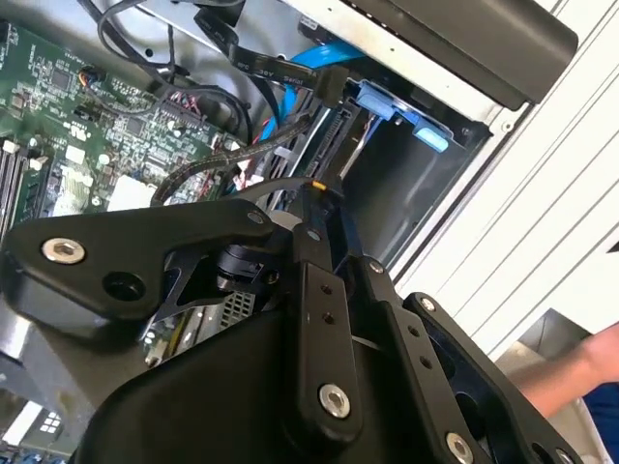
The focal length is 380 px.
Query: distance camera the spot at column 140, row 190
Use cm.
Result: about 32.1 cm
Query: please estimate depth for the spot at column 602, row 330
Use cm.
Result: about 59.4 cm
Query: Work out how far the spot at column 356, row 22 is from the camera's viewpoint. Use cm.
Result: about 14.3 cm
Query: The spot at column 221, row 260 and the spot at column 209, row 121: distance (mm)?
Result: about 229 mm
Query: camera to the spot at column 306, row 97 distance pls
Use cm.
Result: about 20.7 cm
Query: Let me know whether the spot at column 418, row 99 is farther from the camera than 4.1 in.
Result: yes
